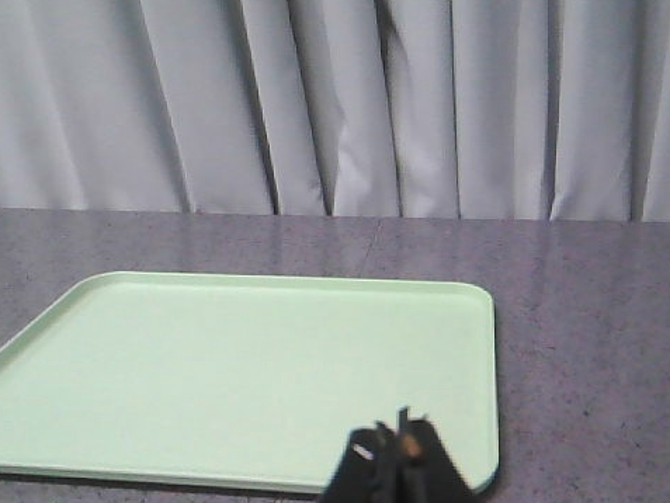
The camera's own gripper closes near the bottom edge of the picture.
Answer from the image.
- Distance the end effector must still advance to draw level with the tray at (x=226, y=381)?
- About 33.9 cm, forward only.
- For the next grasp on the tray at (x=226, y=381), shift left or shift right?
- Left.
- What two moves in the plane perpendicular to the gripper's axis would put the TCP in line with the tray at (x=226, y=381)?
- The gripper should go 11.5 cm to the left and 16.3 cm down.
